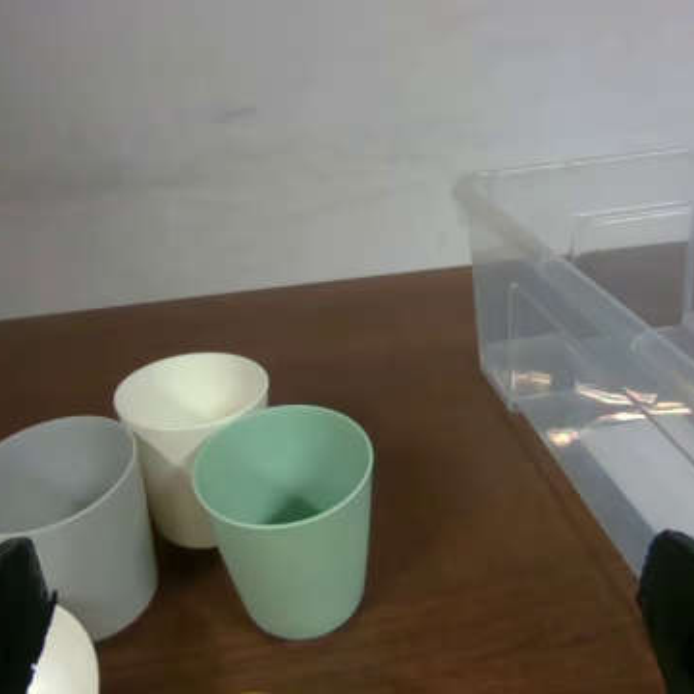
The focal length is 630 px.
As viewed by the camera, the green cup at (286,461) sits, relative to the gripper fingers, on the left.
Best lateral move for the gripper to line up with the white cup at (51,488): left.
